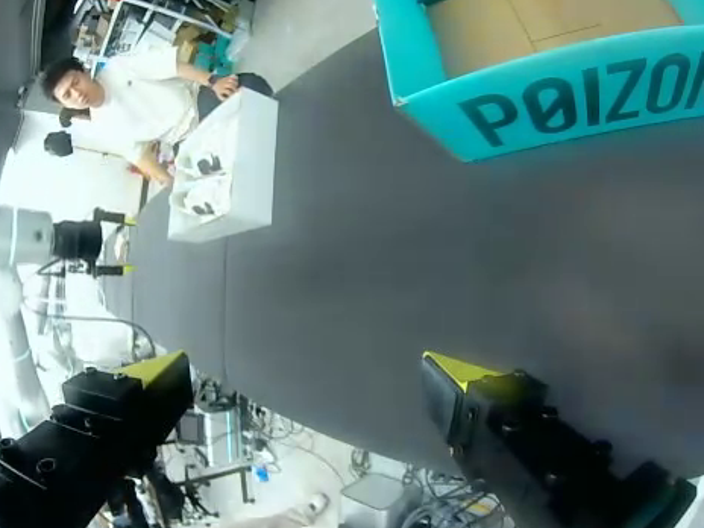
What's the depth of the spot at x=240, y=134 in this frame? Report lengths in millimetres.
It's about 566 millimetres away.
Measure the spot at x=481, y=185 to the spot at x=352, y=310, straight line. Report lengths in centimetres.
The distance is about 25.3 centimetres.
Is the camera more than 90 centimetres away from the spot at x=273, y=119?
no
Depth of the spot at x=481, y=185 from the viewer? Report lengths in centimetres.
Roughly 35.5 centimetres.
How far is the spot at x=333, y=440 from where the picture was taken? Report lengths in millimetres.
The spot at x=333, y=440 sits about 1476 millimetres away.
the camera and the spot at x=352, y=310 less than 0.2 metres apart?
no
